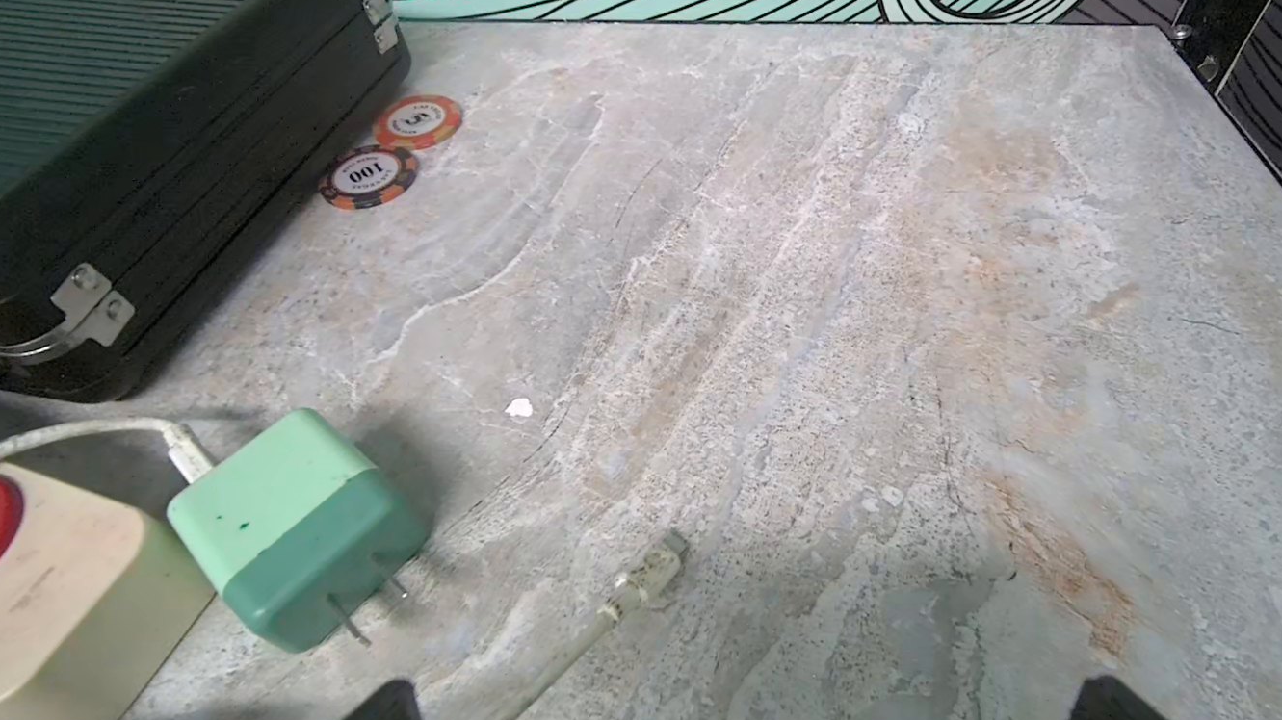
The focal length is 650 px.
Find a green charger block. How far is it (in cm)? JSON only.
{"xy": [297, 529], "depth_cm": 16.5}
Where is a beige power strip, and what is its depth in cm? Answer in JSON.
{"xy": [46, 646], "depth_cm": 14.8}
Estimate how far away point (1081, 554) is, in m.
0.195
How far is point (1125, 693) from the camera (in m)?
0.087
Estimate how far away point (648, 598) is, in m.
0.184
